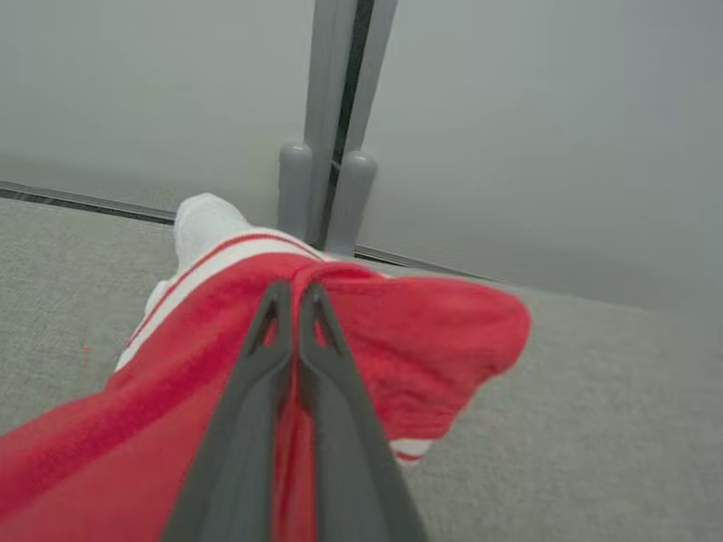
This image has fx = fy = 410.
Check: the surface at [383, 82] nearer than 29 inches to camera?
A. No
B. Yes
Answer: B
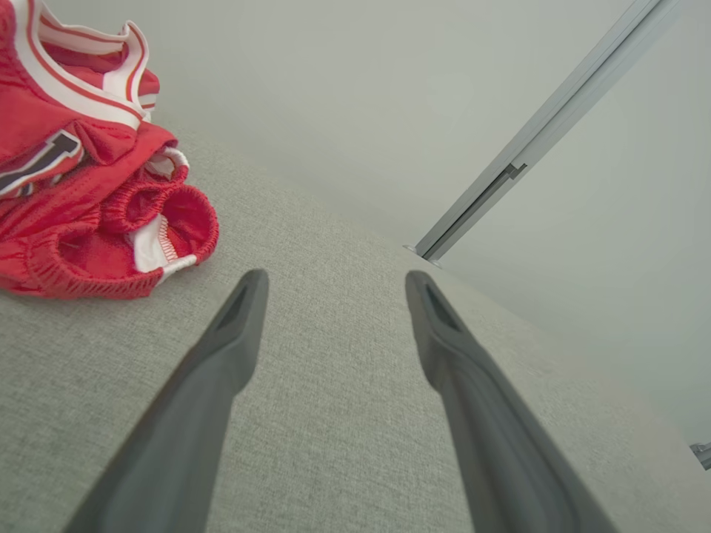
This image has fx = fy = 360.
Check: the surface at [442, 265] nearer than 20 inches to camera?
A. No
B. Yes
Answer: A
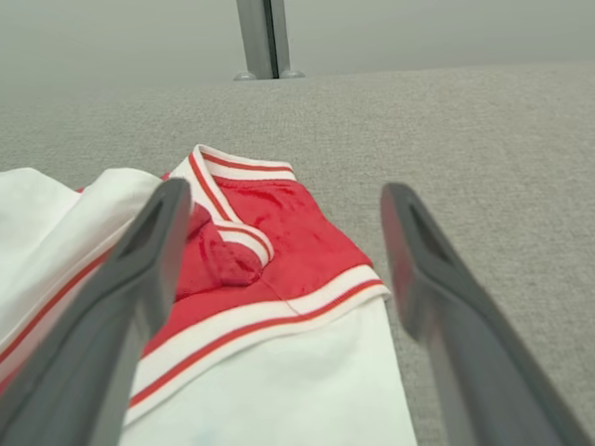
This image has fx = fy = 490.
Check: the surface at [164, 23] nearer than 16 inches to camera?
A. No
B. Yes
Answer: A
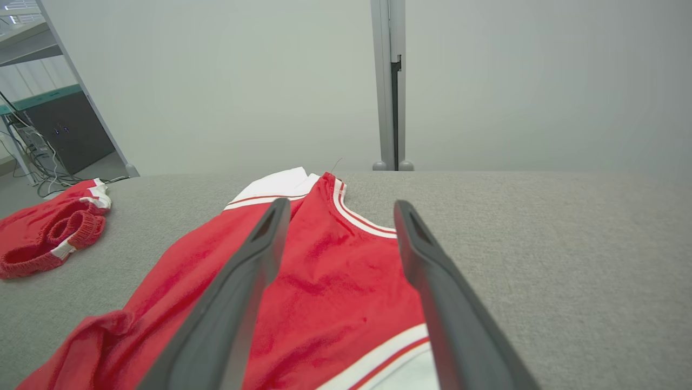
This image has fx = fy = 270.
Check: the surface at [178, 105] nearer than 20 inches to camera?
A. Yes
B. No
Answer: B
